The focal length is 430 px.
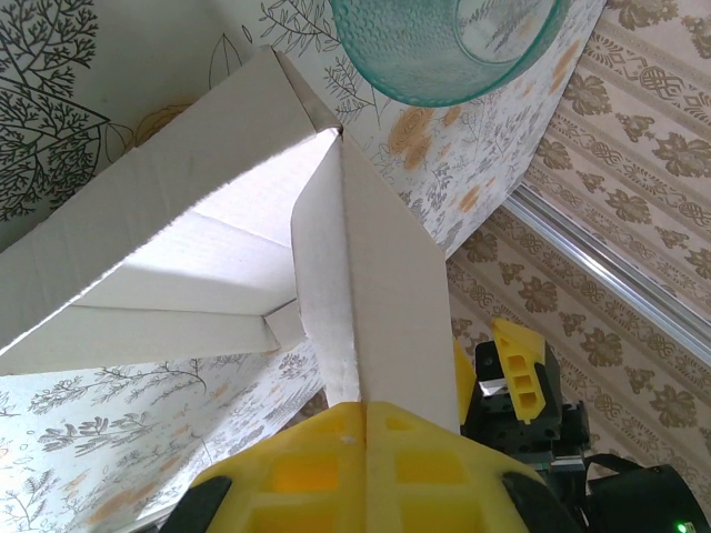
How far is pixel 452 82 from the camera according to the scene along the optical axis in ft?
0.499

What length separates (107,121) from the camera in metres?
0.132

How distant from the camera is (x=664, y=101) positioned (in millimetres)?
464

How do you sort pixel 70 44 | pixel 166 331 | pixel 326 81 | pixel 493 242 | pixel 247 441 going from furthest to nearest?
pixel 493 242, pixel 247 441, pixel 166 331, pixel 326 81, pixel 70 44

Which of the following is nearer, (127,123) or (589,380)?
(127,123)

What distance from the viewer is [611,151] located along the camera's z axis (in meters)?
0.575

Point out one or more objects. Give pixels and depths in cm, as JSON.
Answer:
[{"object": "box", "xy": [222, 255], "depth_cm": 20.6}]

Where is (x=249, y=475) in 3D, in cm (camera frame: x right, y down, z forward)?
(-1.6, 3.1, 6.4)

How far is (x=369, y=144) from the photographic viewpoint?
0.265 m

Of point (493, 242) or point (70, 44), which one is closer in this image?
point (70, 44)

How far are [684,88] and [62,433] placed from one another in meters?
0.602

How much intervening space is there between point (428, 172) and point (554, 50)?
17.3 cm

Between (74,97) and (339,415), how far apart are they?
11.4cm

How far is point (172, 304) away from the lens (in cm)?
21.9

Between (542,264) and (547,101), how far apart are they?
0.359 m

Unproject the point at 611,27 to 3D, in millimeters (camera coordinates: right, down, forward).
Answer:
(262, -249, 445)

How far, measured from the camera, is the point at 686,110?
455mm

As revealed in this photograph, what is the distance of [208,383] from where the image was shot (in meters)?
0.341
